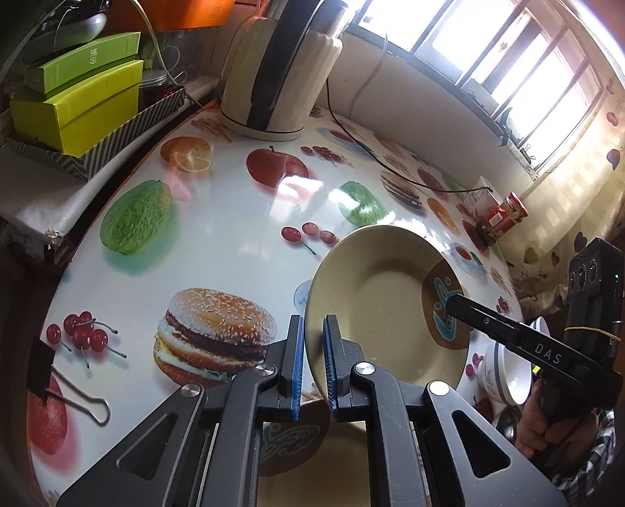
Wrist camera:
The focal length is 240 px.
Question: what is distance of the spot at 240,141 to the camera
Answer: Approximately 28.9 centimetres.

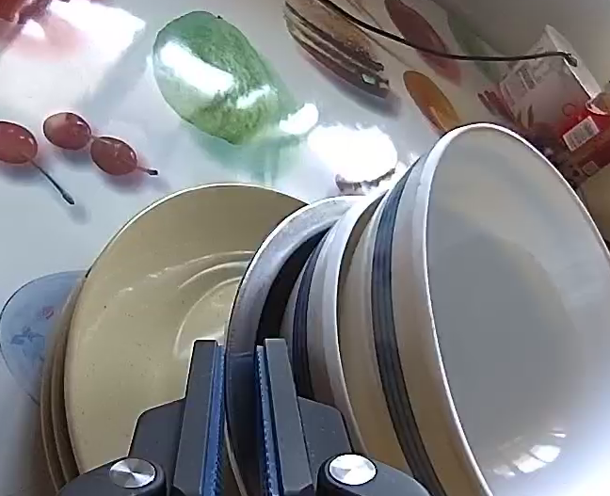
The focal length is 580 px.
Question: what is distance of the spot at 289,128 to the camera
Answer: Approximately 29.3 centimetres.

